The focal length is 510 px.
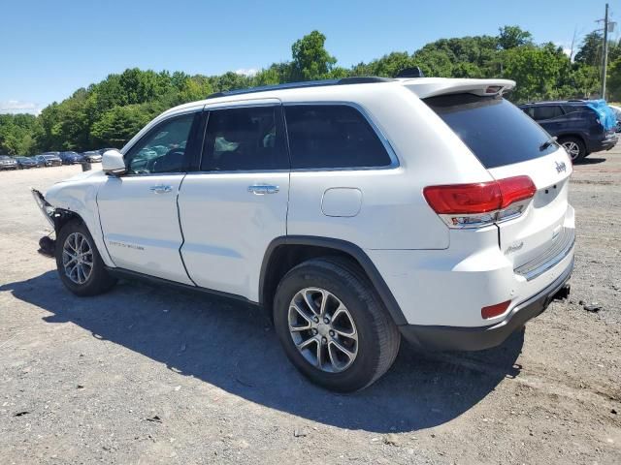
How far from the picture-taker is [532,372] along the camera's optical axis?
332 centimetres

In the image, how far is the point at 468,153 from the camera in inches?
107

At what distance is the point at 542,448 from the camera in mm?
2611

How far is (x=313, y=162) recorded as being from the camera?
3203 millimetres

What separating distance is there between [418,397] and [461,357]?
0.58m

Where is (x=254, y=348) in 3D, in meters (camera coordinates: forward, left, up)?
(3.95, 0.43, -0.90)

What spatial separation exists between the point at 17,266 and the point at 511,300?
6.41 metres

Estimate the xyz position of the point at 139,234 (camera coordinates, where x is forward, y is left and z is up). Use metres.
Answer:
(4.37, 1.47, -0.02)

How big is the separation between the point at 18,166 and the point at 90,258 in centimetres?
5906

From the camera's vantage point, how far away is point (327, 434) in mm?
2854

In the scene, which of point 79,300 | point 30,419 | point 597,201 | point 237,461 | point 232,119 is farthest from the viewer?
point 597,201

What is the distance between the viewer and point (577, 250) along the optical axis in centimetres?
574

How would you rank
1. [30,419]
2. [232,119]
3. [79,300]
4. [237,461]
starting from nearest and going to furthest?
[237,461] → [30,419] → [232,119] → [79,300]

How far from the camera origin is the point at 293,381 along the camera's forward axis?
3.44 m

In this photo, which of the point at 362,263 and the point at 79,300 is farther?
the point at 79,300

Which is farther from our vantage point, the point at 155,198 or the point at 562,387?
the point at 155,198

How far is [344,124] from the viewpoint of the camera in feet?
10.2

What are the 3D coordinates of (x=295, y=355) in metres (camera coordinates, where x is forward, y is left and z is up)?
(3.36, 0.10, -0.81)

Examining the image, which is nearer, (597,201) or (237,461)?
(237,461)

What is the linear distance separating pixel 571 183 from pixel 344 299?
9107 mm

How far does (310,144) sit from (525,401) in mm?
2026

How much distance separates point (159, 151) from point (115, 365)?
1785 mm

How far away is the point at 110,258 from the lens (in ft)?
15.8
